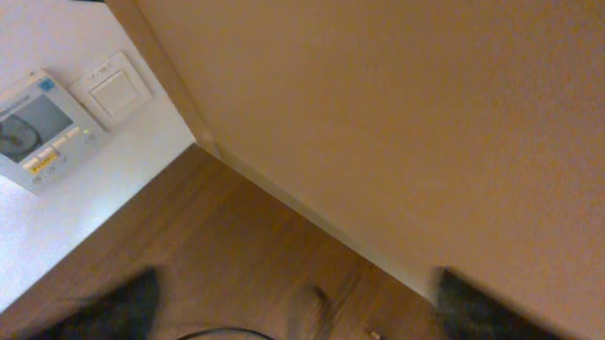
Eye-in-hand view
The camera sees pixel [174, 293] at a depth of 89mm.
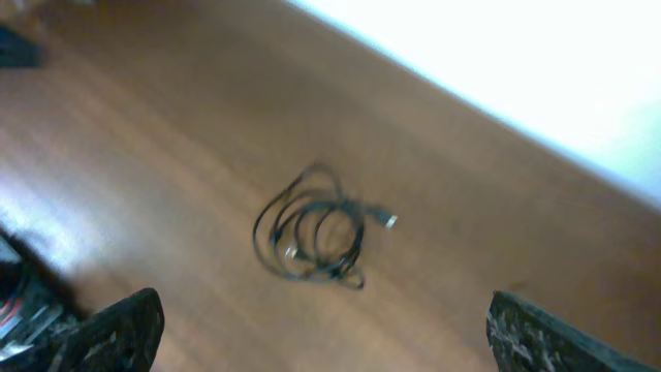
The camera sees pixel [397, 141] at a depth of 661mm.
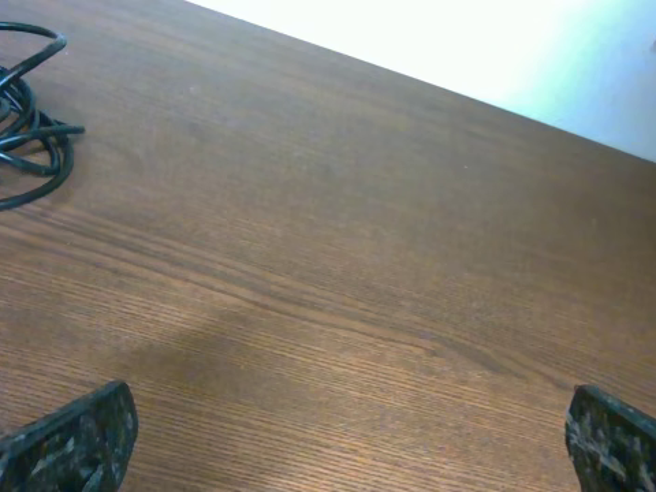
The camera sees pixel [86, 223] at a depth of 290mm.
